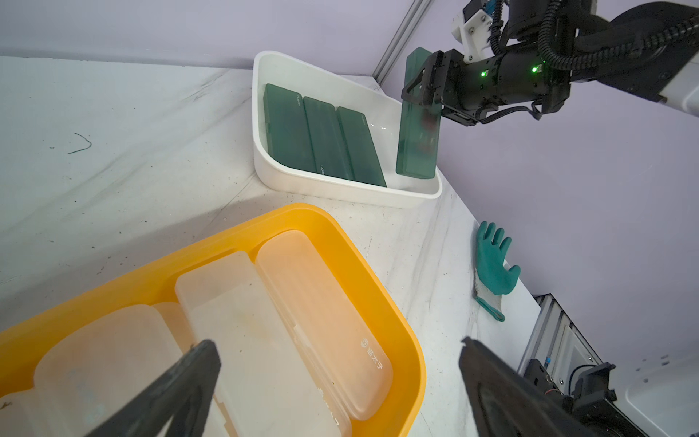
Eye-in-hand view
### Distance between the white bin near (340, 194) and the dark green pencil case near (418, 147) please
6.0in

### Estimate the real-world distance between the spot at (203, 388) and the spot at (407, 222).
17.5in

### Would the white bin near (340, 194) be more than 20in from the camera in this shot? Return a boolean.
False

